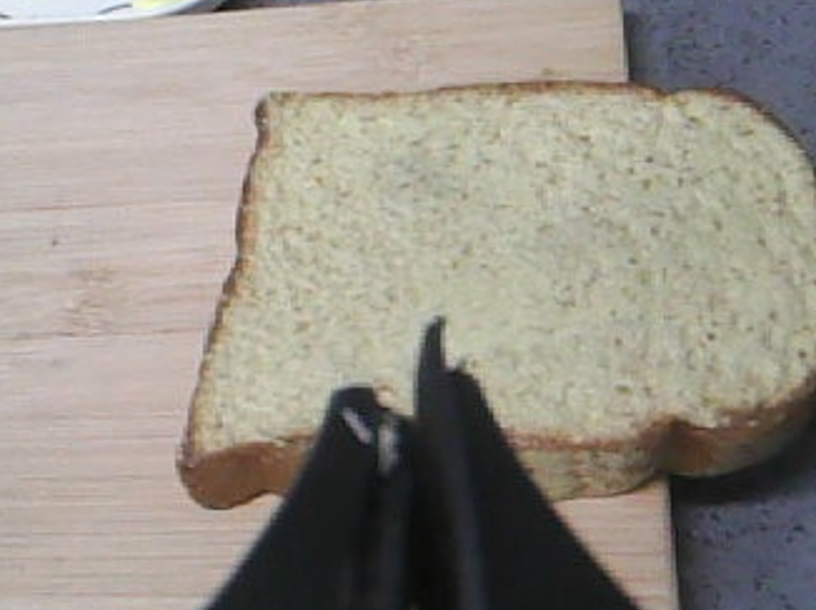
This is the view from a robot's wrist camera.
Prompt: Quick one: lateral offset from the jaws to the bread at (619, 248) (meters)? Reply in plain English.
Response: The lateral shift required before the jaws line up with the bread at (619, 248) is 0.050 meters right.

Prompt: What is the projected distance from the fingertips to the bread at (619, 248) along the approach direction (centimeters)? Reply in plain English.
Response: Only counting the approach direction, the bread at (619, 248) is forward of the fingertip plane by 16.2 centimeters.

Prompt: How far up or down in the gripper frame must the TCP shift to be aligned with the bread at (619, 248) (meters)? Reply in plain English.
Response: The up/down offset of the bread at (619, 248) from the tool axis, in the end effector's frame, is 0.054 meters down.

